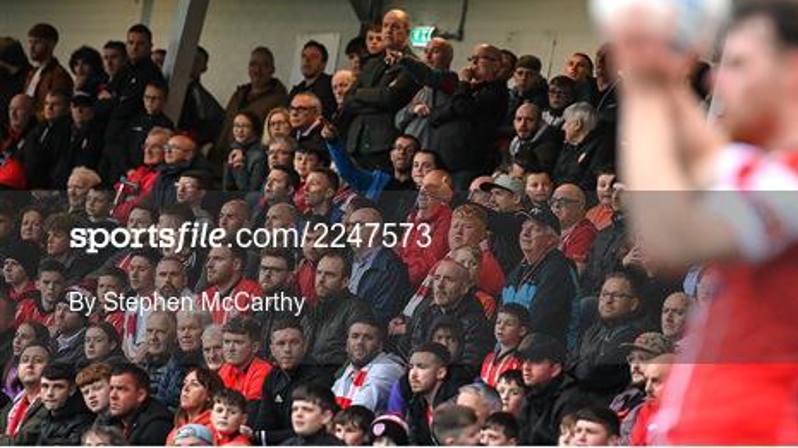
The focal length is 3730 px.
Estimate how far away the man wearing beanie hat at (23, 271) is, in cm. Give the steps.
Edge pixels: (25, 241), (15, 301)
True size ~ 30.6 cm
Size in the image = sqrt((25 - 15)**2 + (301 - 241)**2) = 61 px
Distance from the camera = focal length * true size / size in the image = 3730 * 30.6 / 61 = 1871.1 cm
